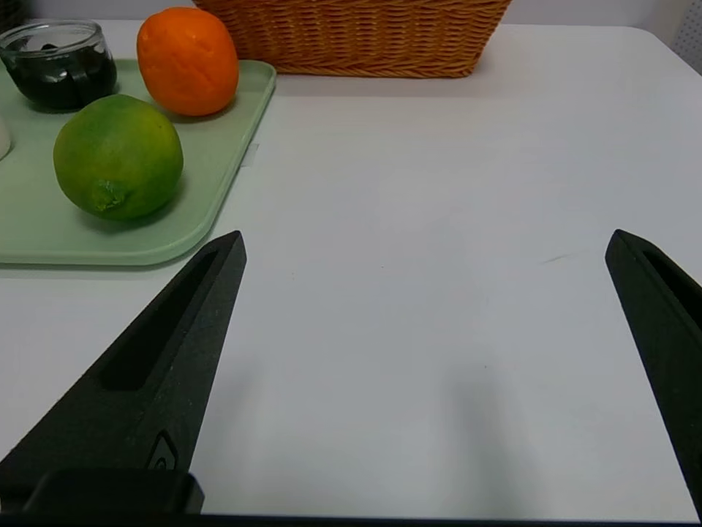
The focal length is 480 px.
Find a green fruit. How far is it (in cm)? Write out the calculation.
Position in the image: (118, 143)
Opposite edges: (98, 99), (137, 217)
Size in pixels = sqrt((137 - 98)^2 + (217 - 99)^2) = 124 px
Real size: about 6.5 cm
Depth = focal length * real size / size in pixels = 480 * 6.5 / 124 = 25.2 cm
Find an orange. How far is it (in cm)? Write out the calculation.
Position in the image: (189, 64)
Opposite edges: (140, 70), (235, 52)
Size in pixels = sqrt((235 - 140)^2 + (70 - 52)^2) = 97 px
Real size: about 6.9 cm
Depth = focal length * real size / size in pixels = 480 * 6.9 / 97 = 34.1 cm
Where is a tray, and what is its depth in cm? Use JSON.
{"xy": [10, 222], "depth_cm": 27.8}
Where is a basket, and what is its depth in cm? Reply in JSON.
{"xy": [420, 39], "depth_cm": 40.8}
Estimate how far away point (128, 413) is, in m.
0.07
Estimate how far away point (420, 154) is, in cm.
34.6
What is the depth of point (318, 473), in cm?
17.7
